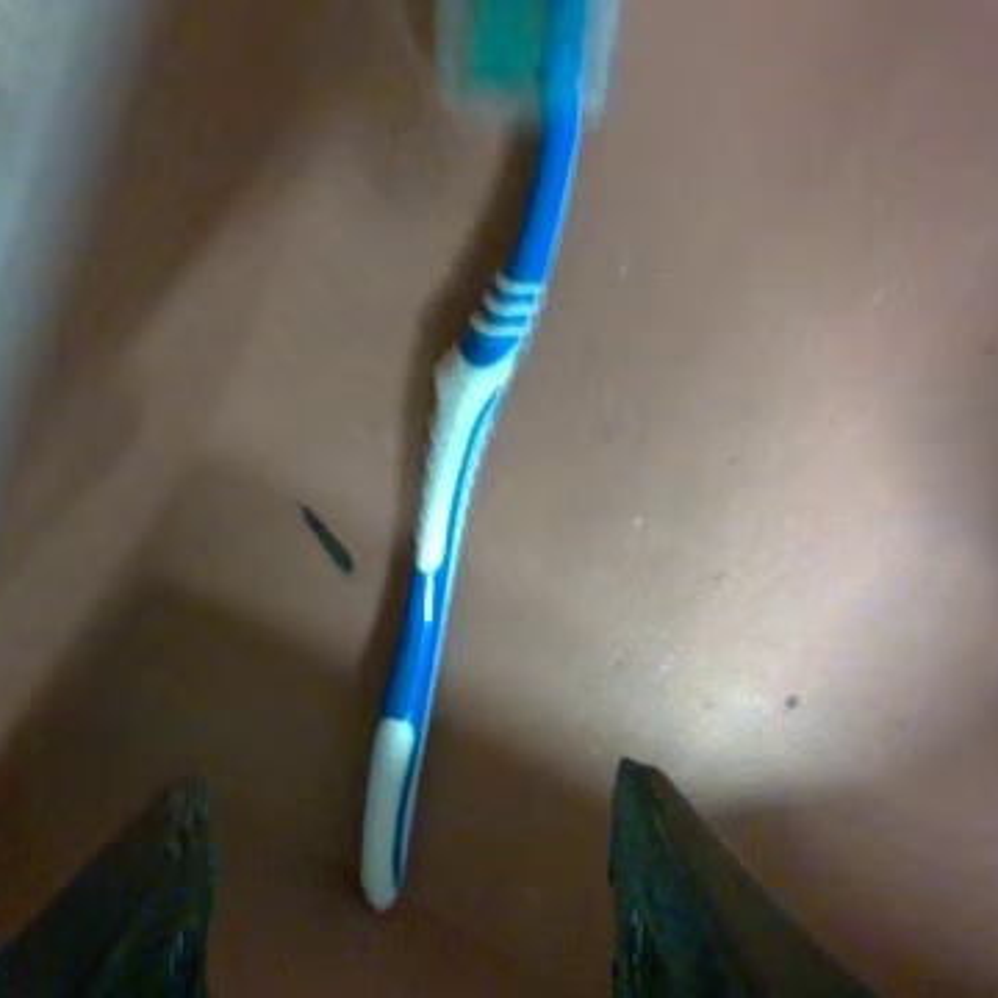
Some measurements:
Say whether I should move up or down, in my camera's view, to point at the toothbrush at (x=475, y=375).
up
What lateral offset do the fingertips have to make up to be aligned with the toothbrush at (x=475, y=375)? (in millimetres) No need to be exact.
right by 16
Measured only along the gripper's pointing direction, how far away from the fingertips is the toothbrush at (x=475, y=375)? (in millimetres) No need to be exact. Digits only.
75
